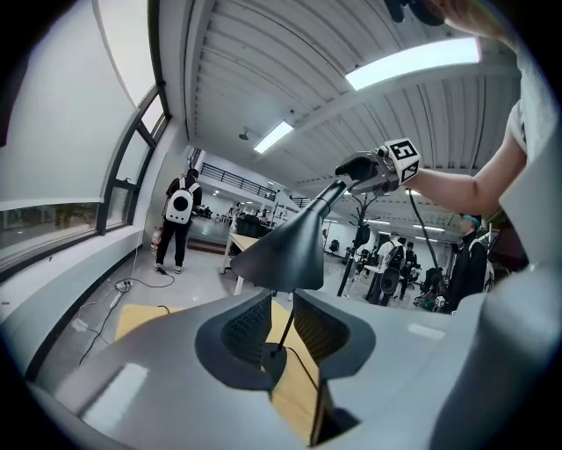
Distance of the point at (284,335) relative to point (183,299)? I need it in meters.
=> 1.54 metres.
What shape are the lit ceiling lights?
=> Long and rectangular
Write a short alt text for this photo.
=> A fisheye view from a gripper shows a person's arm holding a device with a dark, flared piece in a large room with other people in the background.
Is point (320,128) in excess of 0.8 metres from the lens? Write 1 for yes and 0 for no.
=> 1
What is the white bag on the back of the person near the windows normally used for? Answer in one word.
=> Carrying
